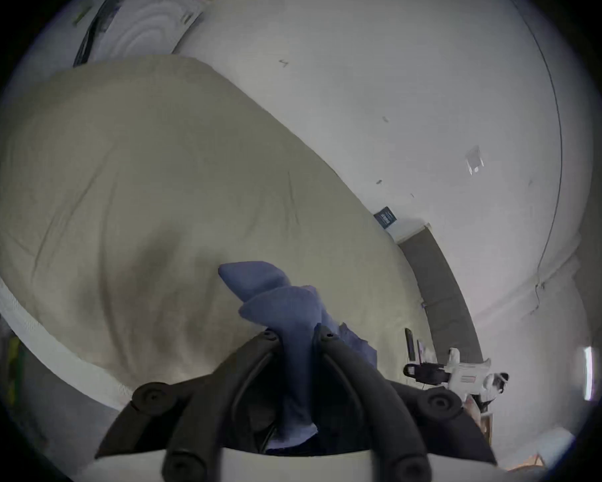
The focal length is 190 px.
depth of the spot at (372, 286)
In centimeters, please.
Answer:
61.9 cm
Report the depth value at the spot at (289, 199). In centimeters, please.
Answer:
48.5 cm
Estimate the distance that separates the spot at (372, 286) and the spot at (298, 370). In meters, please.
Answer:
0.602 m
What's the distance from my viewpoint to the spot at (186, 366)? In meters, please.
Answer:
0.152 m
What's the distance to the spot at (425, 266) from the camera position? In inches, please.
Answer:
46.2 in
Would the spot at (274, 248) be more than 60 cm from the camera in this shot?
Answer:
no
